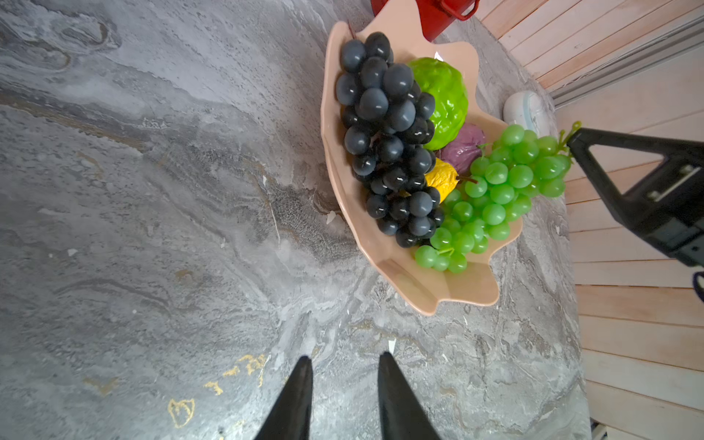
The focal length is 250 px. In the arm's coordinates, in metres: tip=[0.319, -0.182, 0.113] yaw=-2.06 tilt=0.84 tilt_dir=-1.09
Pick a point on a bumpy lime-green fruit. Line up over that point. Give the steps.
Bumpy lime-green fruit: at (438, 78)
Spot straight below the gripper: (265, 328)
Offset right in the image ≈ 0.106 m
Offset up in the image ≈ 0.183 m
Image right, in the arm's axes = (cos(yaw), sin(yaw)) = (cos(-2.06), sin(-2.06)) = (-0.470, -0.883)
Image up, in the arm's axes = (-sin(yaw), cos(yaw)) = (0.883, -0.470)
Move = offset right * image right + offset up * image up = 0.106 * (-0.470, -0.883) + 0.183 * (0.883, -0.470) = (0.112, -0.180) m
Target = tip + move = (0.319, -0.182) + (0.112, -0.180) = (0.431, -0.362) m
Length of the move = sqrt(0.112^2 + (-0.180)^2) = 0.212 m
Lined up before the move (within 0.02 m)? 0.212 >= 0.02, so no
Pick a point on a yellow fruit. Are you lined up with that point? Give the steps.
Yellow fruit: at (441, 178)
Spot straight below the gripper: (265, 328)
Offset right in the image ≈ 0.131 m
Offset up in the image ≈ 0.115 m
Image right, in the arm's axes = (cos(yaw), sin(yaw)) = (cos(-2.06), sin(-2.06)) = (-0.470, -0.883)
Image up, in the arm's axes = (-sin(yaw), cos(yaw)) = (0.883, -0.470)
Move = offset right * image right + offset up * image up = 0.131 * (-0.470, -0.883) + 0.115 * (0.883, -0.470) = (0.040, -0.170) m
Target = tip + move = (0.319, -0.182) + (0.040, -0.170) = (0.359, -0.352) m
Length of the move = sqrt(0.040^2 + (-0.170)^2) = 0.175 m
Lined up (within 0.02 m)? 0.175 >= 0.02, so no
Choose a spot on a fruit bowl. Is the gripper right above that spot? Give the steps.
Fruit bowl: at (477, 290)
Spot straight below the gripper: (265, 328)
Offset right in the image ≈ 0.169 m
Offset up in the image ≈ 0.022 m
Image right, in the arm's axes = (cos(yaw), sin(yaw)) = (cos(-2.06), sin(-2.06)) = (-0.470, -0.883)
Image up, in the arm's axes = (-sin(yaw), cos(yaw)) = (0.883, -0.470)
Move = offset right * image right + offset up * image up = 0.169 * (-0.470, -0.883) + 0.022 * (0.883, -0.470) = (-0.060, -0.160) m
Target = tip + move = (0.319, -0.182) + (-0.060, -0.160) = (0.259, -0.342) m
Length of the move = sqrt((-0.060)^2 + (-0.160)^2) = 0.171 m
Lined up (within 0.02 m)? 0.171 >= 0.02, so no
